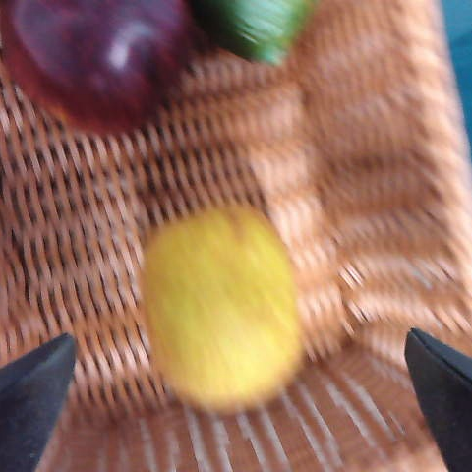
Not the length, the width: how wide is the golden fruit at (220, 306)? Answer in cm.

Around 5.3 cm

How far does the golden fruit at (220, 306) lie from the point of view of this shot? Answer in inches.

Around 5.7 in

